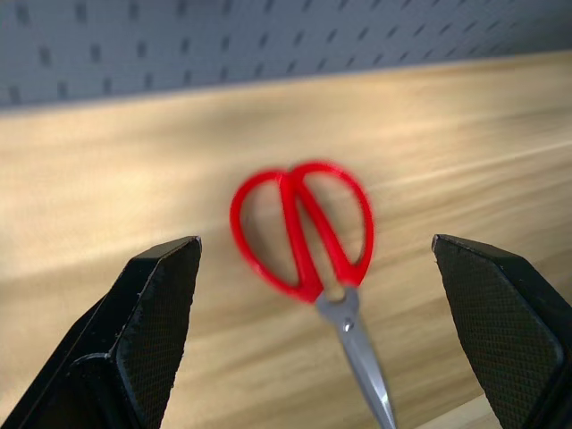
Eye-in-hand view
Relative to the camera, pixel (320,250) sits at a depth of 218 mm.
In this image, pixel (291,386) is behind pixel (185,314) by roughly 98 mm.
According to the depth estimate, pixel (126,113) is 228 mm from the camera.
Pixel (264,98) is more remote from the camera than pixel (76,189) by 52 mm.
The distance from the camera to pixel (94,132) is 219 mm.
